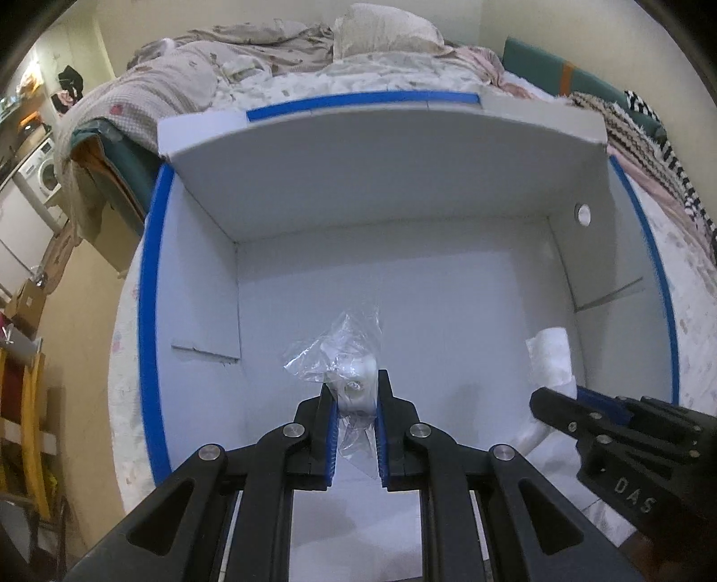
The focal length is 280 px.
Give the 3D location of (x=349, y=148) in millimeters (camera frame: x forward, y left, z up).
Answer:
(148, 4, 94)

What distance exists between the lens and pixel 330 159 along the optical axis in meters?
0.155

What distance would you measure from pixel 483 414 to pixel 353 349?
0.151 metres

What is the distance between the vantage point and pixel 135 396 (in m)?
0.208

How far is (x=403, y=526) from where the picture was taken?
0.163 metres

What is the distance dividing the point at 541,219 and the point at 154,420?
0.356m

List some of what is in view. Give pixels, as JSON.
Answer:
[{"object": "striped throw", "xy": [667, 155]}, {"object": "washing machine", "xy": [43, 172]}, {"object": "pillow", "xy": [385, 32]}]

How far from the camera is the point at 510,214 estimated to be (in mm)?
235

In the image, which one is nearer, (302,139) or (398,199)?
(302,139)

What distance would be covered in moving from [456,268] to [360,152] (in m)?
0.128

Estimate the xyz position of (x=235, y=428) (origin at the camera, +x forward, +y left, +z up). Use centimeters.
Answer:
(17.5, 8.8, -9.1)

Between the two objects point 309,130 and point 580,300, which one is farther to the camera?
point 580,300

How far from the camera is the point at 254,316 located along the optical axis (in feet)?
0.721

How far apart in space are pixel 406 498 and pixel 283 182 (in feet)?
0.821

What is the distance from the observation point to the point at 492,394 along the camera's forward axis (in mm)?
200

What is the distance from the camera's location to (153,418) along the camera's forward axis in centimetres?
9.3

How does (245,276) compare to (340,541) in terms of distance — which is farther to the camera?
(245,276)

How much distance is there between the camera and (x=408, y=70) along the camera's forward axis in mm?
602
